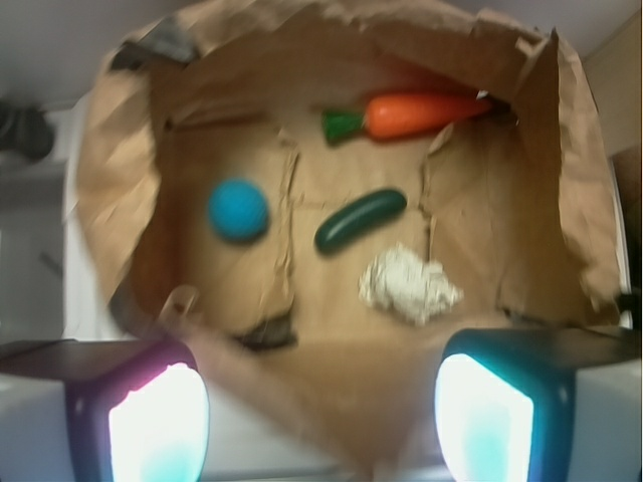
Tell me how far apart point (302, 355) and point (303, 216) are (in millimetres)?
96

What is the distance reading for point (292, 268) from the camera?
23.2 cm

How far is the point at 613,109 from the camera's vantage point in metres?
0.182

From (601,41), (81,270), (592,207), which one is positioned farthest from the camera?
(81,270)

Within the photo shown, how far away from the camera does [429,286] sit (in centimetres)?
19.8

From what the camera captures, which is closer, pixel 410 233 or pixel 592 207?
pixel 592 207

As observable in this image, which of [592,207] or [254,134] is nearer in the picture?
[592,207]

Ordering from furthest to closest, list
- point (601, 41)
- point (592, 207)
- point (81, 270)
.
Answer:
point (81, 270) → point (601, 41) → point (592, 207)

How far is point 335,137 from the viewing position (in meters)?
0.231

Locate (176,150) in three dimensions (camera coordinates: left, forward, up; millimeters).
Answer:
(94, 238, 70)

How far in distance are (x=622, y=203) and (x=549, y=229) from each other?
87mm

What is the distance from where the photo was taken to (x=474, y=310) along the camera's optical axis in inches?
8.91

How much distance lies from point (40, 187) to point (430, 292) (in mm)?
289

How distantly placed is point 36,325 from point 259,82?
0.237 m

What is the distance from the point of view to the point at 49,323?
22.7 centimetres

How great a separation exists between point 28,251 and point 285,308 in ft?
0.654

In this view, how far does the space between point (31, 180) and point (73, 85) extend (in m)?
0.079

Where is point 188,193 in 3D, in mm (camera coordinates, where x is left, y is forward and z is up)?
(84, 235, 38)

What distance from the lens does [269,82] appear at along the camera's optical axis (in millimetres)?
223

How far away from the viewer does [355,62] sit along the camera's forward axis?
0.704 ft

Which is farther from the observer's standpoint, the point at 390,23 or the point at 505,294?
the point at 505,294

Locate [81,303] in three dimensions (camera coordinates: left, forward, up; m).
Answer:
(0.159, 0.228, -0.041)

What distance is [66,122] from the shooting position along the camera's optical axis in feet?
0.797
